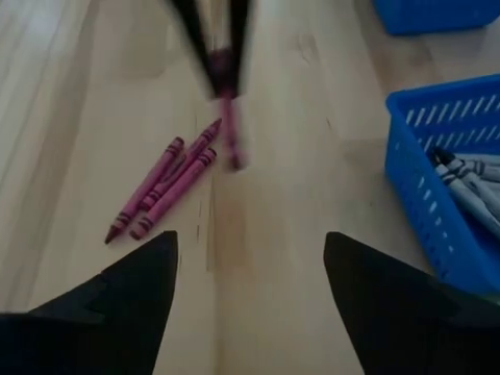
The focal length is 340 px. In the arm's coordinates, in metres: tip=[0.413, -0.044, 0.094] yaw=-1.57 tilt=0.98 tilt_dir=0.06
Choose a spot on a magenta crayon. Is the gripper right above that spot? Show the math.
Magenta crayon: at (125, 215)
Going straight down, the gripper lands at: (258, 323)
Error right in the image ≈ -0.083 m
Error up in the image ≈ 0.068 m
Image right, in the arm's axes = (cos(yaw), sin(yaw)) = (cos(-1.57), sin(-1.57)) = (0.001, -1.000)
Image up, in the arm's axes = (-sin(yaw), cos(yaw)) = (1.000, 0.001)
Move = error right × image right + error up × image up = -0.083 × (0.001, -1.000) + 0.068 × (1.000, 0.001) = (0.068, 0.083) m
Target = tip + move = (0.413, -0.044) + (0.068, 0.083) = (0.481, 0.039) m
Length of the move = √(0.068² + 0.083²) = 0.107 m
Lined up (within 0.02 m)? 0.107 ≥ 0.02, so no
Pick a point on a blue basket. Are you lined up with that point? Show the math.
Blue basket: at (410, 16)
Going straight down, the gripper lands at: (258, 323)
Error right in the image ≈ 0.140 m
Error up in the image ≈ 0.230 m
Image right, in the arm's axes = (cos(yaw), sin(yaw)) = (cos(-1.57), sin(-1.57)) = (0.001, -1.000)
Image up, in the arm's axes = (-sin(yaw), cos(yaw)) = (1.000, 0.001)
Move = error right × image right + error up × image up = 0.140 × (0.001, -1.000) + 0.230 × (1.000, 0.001) = (0.230, -0.140) m
Target = tip + move = (0.413, -0.044) + (0.230, -0.140) = (0.643, -0.184) m
Length of the move = √(0.230² + (-0.140)²) = 0.269 m
Lined up (within 0.02 m)? 0.269 ≥ 0.02, so no
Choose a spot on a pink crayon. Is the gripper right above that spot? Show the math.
Pink crayon: at (206, 136)
Going straight down, the gripper lands at: (258, 323)
Error right in the image ≈ -0.030 m
Error up in the image ≈ 0.130 m
Image right, in the arm's axes = (cos(yaw), sin(yaw)) = (cos(-1.57), sin(-1.57)) = (0.001, -1.000)
Image up, in the arm's axes = (-sin(yaw), cos(yaw)) = (1.000, 0.001)
Move = error right × image right + error up × image up = -0.030 × (0.001, -1.000) + 0.130 × (1.000, 0.001) = (0.130, 0.030) m
Target = tip + move = (0.413, -0.044) + (0.130, 0.030) = (0.543, -0.014) m
Length of the move = √(0.130² + 0.030²) = 0.133 m
Lined up (within 0.02 m)? 0.133 ≥ 0.02, so no
